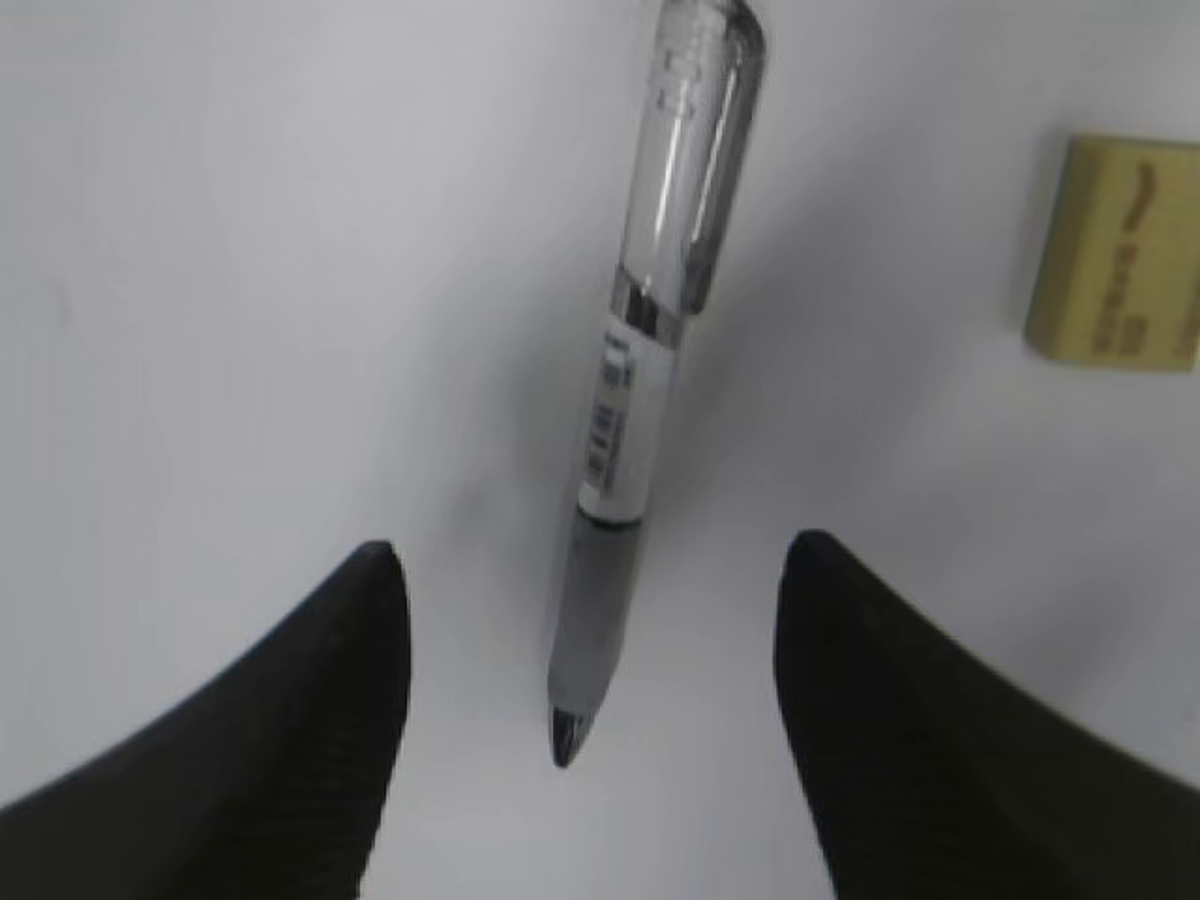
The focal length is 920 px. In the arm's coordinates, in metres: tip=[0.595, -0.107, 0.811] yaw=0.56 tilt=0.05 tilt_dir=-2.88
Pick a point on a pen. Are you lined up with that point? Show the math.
Pen: pixel (638, 394)
Going straight down, the gripper lands at: (599, 502)
Gap right in the picture ≈ 0.006 m
Gap up in the picture ≈ 0.019 m
Picture right, in the arm's axes = (cos(yaw), sin(yaw)) = (cos(0.56), sin(0.56)) = (0.847, 0.531)
Picture up, in the arm's axes = (-sin(yaw), cos(yaw)) = (-0.531, 0.847)
Move = gap right × picture right + gap up × picture up = 0.006 × (0.847, 0.531) + 0.019 × (-0.531, 0.847) = (-0.005, 0.019) m
Goal = tip + move = (0.595, -0.107) + (-0.005, 0.019) = (0.590, -0.088) m
Length of the move = √((-0.005)² + 0.019²) = 0.01965 m
Lined up (within 0.02 m)? 0.01965 < 0.02, so yes
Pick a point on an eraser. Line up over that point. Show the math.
Eraser: pixel (1114, 248)
Going straight down, the gripper lands at: (599, 502)
Gap right in the picture ≈ 0.072 m
Gap up in the picture ≈ 0.043 m
Picture right, in the arm's axes = (cos(yaw), sin(yaw)) = (cos(0.56), sin(0.56)) = (0.847, 0.531)
Picture up, in the arm's axes = (-sin(yaw), cos(yaw)) = (-0.531, 0.847)
Move = gap right × picture right + gap up × picture up = 0.072 × (0.847, 0.531) + 0.043 × (-0.531, 0.847) = (0.038, 0.075) m
Goal = tip + move = (0.595, -0.107) + (0.038, 0.075) = (0.633, -0.032) m
Length of the move = √(0.038² + 0.075²) = 0.084 m
Lined up already (within 0.02 m)? 0.084 ≥ 0.02, so no
